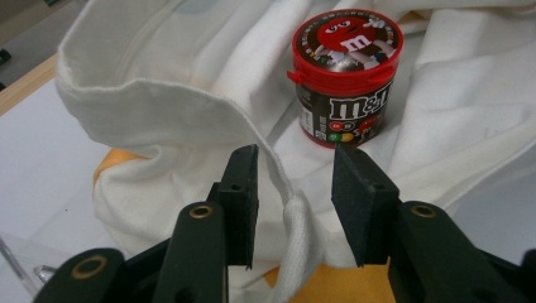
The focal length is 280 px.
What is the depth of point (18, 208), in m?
0.22
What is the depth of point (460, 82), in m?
0.17
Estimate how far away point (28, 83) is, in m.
0.36
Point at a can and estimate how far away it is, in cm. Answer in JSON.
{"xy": [349, 41], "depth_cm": 15.6}
